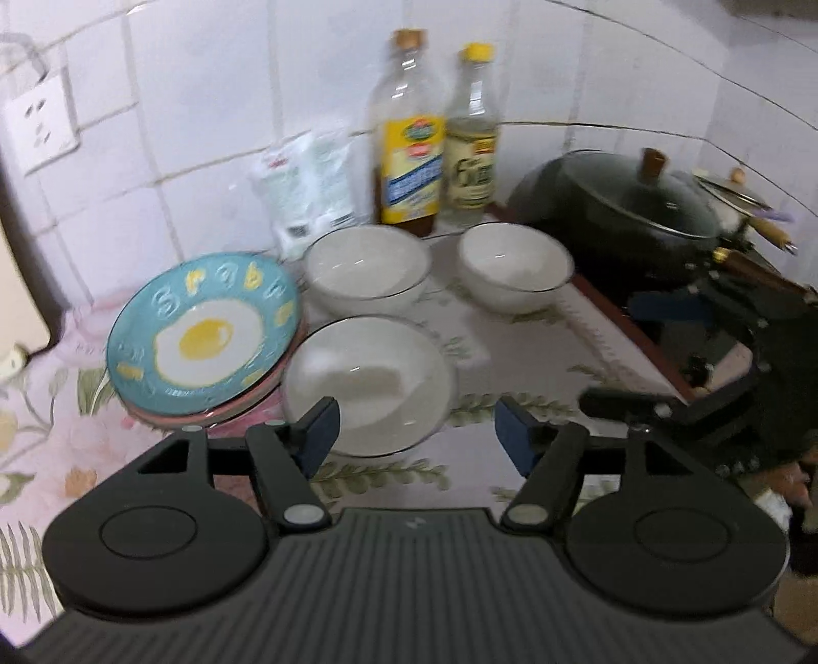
Which object, the white dish seen at (390, 379) or the floral cloth, has more distance to the camera? Reply in plain English. The floral cloth, I'd say.
I need the width of the white dish seen at (390, 379). Reply in plain English. I'd say 129mm.
Give an estimate of the distance between the white dish seen at (390, 379) and the floral cloth seen at (581, 349). Reply in plain English. I get 199mm.
